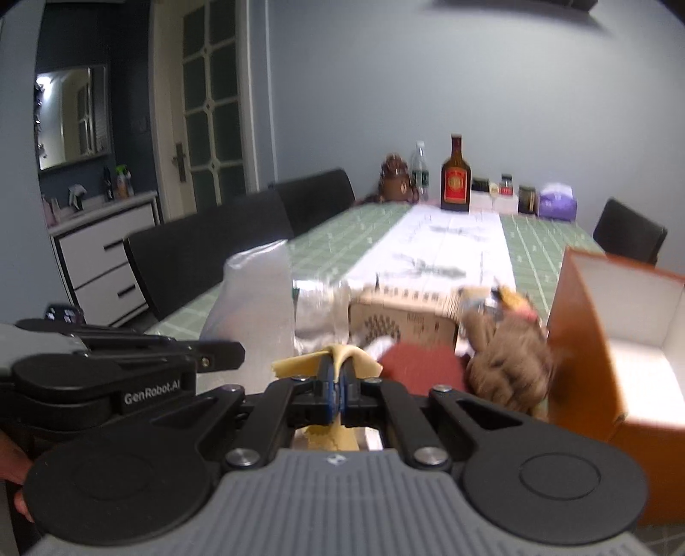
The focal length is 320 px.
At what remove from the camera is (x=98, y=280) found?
4.736ft

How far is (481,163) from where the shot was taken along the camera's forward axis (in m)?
1.004

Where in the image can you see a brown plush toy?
(507, 357)

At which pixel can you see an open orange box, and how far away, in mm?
(599,325), 171 mm

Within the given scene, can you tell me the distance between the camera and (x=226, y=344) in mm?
180

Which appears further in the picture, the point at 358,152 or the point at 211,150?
the point at 211,150

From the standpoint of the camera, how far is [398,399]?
86 mm

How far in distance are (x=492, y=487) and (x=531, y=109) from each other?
3.978 feet

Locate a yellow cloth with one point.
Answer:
[355,361]

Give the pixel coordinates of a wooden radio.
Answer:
(402, 314)

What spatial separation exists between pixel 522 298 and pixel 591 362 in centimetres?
22.1

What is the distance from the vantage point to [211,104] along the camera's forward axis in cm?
144.7

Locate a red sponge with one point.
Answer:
(421, 363)

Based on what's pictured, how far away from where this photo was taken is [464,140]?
993 millimetres

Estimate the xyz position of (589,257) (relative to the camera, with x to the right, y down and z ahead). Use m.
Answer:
(0.310, -0.038, 0.308)

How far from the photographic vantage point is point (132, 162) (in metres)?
1.709

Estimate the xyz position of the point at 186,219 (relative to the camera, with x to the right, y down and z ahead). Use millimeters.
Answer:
(-279, -127, 530)

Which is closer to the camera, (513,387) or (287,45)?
(513,387)

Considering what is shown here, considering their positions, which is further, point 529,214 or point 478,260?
point 529,214

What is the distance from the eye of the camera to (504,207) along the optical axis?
959mm

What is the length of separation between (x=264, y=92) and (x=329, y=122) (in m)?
0.355

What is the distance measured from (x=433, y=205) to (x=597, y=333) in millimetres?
946
